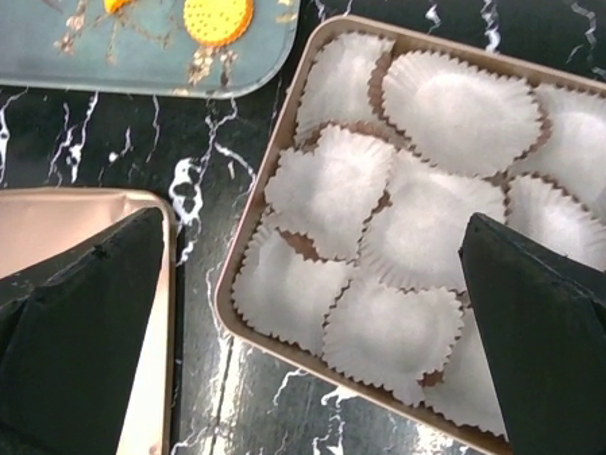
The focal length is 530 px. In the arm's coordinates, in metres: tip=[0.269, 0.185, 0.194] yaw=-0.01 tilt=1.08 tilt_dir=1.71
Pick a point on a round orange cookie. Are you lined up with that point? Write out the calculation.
Round orange cookie: pixel (219, 6)
Going straight down, the gripper lands at: (382, 242)
Error right in the picture: about -0.105 m
Error up in the picture: about 0.156 m
Picture right, in the arm's axes = (cos(yaw), sin(yaw)) = (cos(-0.01), sin(-0.01)) = (1.000, -0.010)
Picture up, in the arm's axes = (-sin(yaw), cos(yaw)) = (0.010, 1.000)
Move = error right * picture right + error up * picture up = -0.105 * (1.000, -0.010) + 0.156 * (0.010, 1.000) = (-0.103, 0.157) m
Target = tip + move = (0.269, 0.185) + (-0.103, 0.157) = (0.166, 0.342) m
Distance to move = sqrt((-0.103)^2 + 0.157^2) = 0.188 m
Lined up (within 0.02 m)? 0.188 >= 0.02, so no
